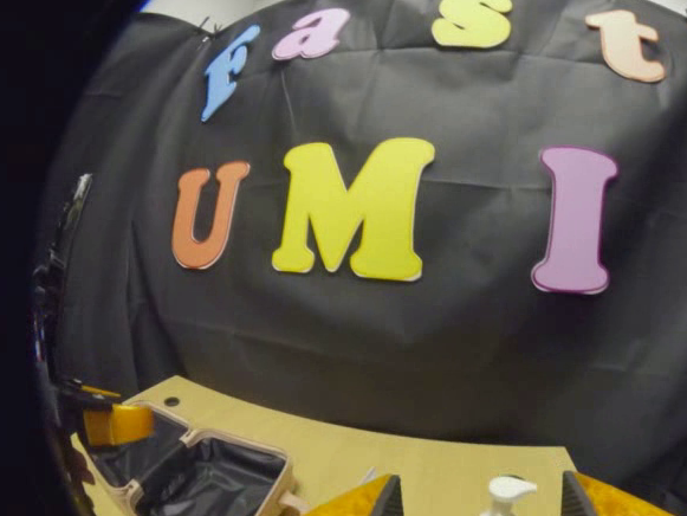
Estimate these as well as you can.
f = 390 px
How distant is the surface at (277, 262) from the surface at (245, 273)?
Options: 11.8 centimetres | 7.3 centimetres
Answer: 11.8 centimetres
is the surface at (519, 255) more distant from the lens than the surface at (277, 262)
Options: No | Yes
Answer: No
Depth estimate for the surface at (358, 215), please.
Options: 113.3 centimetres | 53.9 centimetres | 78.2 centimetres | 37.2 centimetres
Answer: 78.2 centimetres
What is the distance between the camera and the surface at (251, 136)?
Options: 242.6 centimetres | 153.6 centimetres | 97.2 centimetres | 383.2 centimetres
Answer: 97.2 centimetres
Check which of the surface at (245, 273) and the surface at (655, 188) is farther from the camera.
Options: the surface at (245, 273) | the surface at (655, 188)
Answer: the surface at (245, 273)
